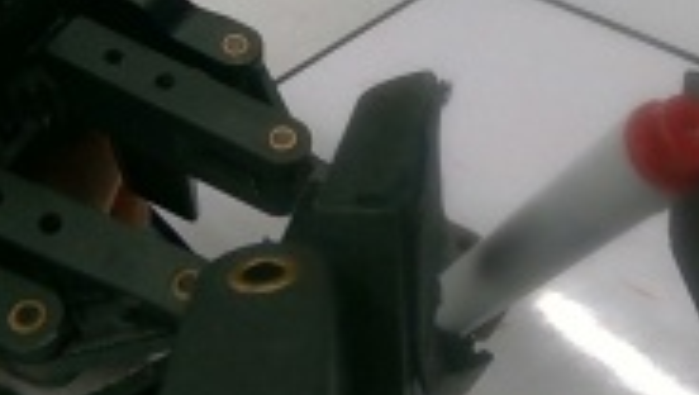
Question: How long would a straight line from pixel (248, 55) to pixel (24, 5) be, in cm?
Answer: 3.7 centimetres

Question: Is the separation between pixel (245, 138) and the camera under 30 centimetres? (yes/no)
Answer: Yes

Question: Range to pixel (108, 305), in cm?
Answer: 13.5 centimetres

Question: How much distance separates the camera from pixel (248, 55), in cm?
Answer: 15.4 centimetres

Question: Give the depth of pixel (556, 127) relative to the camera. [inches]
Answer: 9.8 inches

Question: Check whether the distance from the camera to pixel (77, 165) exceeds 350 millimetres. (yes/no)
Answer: No

